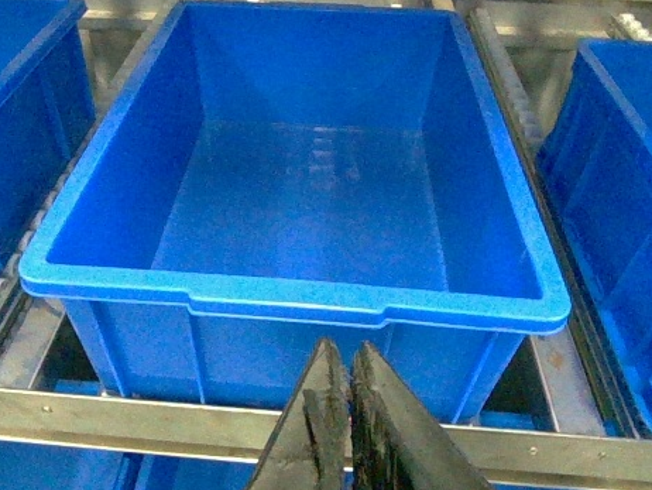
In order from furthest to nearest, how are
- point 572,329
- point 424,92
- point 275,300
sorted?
point 424,92 > point 572,329 > point 275,300

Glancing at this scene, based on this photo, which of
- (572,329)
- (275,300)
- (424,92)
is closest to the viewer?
(275,300)

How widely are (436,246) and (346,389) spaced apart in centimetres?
57.4

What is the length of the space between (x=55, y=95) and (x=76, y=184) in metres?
0.275

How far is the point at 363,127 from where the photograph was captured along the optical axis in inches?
33.31

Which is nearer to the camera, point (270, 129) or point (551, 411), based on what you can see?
point (551, 411)

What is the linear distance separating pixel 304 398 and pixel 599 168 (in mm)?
587

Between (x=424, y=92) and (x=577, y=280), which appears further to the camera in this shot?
(x=424, y=92)

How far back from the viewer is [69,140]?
67.7 centimetres

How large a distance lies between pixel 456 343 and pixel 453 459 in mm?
331

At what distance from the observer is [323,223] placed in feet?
2.191

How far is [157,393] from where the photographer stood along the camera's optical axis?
0.457 m

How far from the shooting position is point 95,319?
387mm

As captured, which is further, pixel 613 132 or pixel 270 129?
pixel 270 129

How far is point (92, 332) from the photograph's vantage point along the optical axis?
403mm

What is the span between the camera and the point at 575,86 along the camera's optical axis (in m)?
0.657

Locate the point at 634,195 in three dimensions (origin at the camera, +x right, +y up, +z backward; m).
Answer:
(0.277, 0.045, -0.521)

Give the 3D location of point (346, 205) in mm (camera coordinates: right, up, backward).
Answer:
(24, 49, -697)

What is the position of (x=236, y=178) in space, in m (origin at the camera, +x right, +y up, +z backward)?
(-0.117, 0.086, -0.728)

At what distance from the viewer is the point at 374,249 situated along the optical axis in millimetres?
637

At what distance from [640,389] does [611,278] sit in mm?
113

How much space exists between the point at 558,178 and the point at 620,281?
0.174 metres

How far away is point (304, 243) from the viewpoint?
63.9cm
